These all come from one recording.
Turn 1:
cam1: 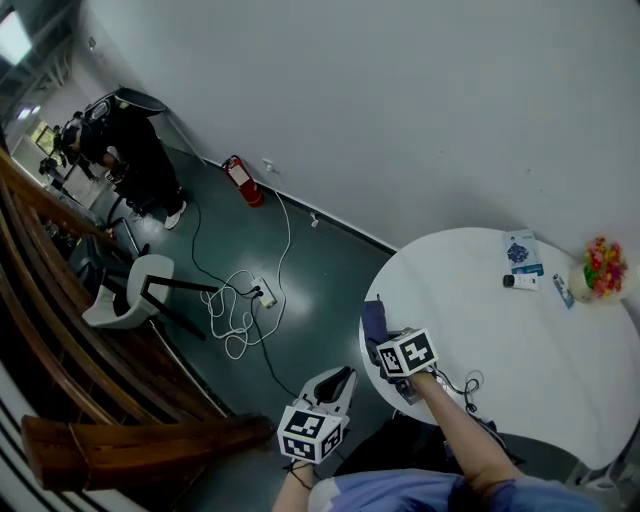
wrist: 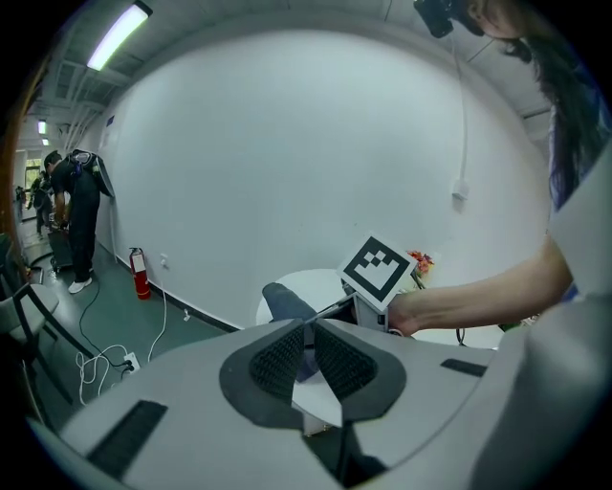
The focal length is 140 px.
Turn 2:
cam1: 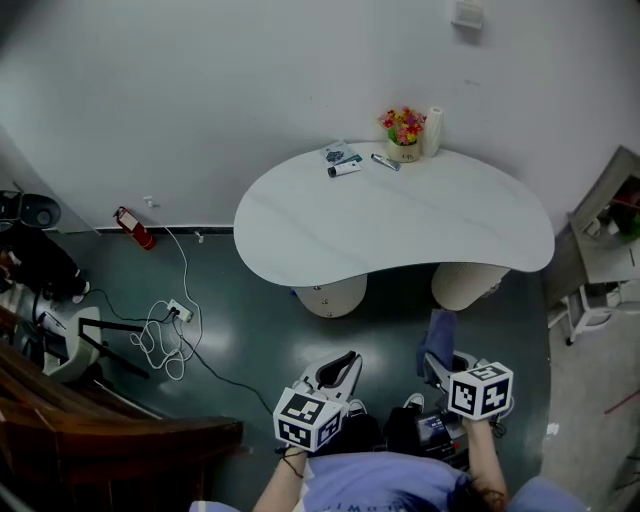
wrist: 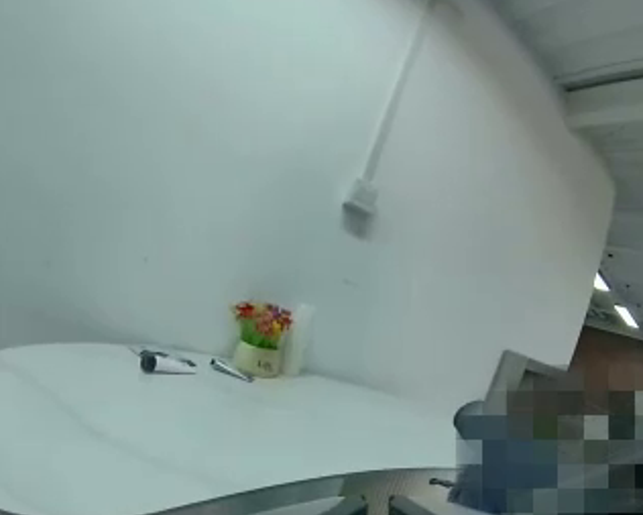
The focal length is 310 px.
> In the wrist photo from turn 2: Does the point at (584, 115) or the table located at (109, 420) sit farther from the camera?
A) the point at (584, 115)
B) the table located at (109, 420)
A)
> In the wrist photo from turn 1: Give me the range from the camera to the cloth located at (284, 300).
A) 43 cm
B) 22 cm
B)
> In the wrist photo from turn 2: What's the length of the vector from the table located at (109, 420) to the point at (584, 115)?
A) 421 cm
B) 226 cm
B)
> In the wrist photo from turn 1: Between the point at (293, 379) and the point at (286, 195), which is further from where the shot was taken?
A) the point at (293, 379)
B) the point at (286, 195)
B)
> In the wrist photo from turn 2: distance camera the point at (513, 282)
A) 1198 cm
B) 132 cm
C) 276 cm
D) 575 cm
B)
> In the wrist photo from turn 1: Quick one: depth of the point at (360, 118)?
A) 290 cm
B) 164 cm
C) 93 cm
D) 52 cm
D)
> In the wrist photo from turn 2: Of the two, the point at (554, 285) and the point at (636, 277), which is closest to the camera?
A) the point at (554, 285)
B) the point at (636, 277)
A)
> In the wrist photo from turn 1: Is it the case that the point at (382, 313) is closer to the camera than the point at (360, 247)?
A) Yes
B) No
A)
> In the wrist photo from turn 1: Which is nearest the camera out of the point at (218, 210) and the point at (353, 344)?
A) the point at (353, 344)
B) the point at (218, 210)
A)
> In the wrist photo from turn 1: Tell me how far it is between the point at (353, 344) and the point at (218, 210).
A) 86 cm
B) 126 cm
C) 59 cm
A)
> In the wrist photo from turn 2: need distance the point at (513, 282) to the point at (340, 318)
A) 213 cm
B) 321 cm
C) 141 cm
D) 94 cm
D)
